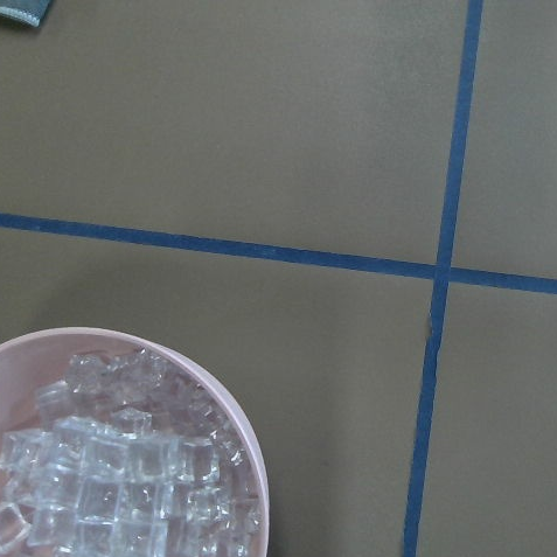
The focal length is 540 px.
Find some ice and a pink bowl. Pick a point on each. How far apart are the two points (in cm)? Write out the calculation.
Ice: pixel (51, 528), depth ≈ 31.5 cm
Pink bowl: pixel (32, 361), depth ≈ 31.3 cm
Gap across the image ≈ 9.9 cm
Depth gap = 31.5 − 31.3 = 0.2 cm
Total distance = √(gap across the image² + depth gap²) = √(9.9² + 0.2²) = 9.9 cm
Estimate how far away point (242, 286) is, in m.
0.38
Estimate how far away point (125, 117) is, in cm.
38.9
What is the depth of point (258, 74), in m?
0.39
